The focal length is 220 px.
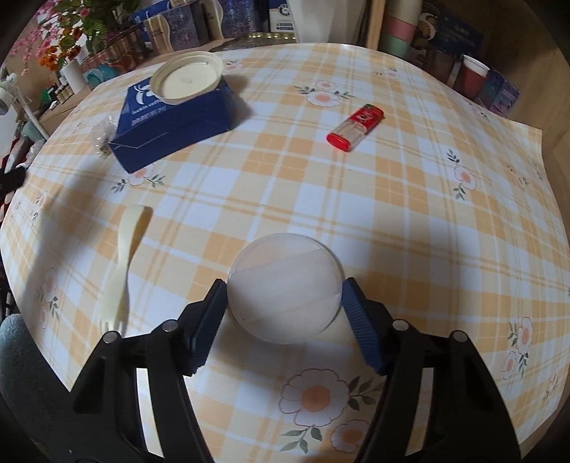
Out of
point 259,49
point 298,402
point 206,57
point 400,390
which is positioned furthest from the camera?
point 259,49

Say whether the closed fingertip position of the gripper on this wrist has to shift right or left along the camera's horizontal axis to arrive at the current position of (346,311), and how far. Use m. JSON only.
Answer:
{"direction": "right", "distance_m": 0.031}

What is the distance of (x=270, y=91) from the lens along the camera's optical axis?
22.4cm

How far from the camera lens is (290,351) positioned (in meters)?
0.109

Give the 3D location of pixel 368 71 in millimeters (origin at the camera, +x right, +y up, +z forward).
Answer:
(132, 247, 263)

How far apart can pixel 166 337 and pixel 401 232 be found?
0.151m

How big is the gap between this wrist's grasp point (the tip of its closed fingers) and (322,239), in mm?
38

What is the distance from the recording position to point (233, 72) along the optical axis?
25.9 centimetres

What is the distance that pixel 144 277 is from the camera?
0.128 metres

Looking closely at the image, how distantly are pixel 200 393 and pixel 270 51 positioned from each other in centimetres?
46.9

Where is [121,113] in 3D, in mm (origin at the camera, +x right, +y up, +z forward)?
(-211, 148, 194)

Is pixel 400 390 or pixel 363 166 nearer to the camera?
pixel 400 390

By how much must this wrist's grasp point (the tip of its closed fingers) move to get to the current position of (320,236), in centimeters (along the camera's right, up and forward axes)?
(2.2, 3.1, 1.1)

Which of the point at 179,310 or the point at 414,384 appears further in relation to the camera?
the point at 179,310

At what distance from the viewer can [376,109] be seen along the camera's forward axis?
0.193m

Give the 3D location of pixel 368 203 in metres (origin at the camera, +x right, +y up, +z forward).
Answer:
(0.060, 0.018, 0.151)

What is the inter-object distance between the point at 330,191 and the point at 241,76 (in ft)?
0.748

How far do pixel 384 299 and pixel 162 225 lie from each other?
16.2 centimetres

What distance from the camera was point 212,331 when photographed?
87 millimetres

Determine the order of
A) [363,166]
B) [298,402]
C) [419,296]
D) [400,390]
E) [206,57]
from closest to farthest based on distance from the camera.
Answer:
[400,390]
[298,402]
[419,296]
[363,166]
[206,57]

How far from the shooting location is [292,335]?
0.367 feet

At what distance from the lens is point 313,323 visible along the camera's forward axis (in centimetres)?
11.4

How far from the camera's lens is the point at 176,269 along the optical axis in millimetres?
131

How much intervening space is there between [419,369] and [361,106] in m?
0.248

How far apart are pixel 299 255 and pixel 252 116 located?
0.500 feet

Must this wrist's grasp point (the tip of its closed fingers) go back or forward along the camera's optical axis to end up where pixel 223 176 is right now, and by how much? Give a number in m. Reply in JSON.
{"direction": "forward", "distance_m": 0.035}
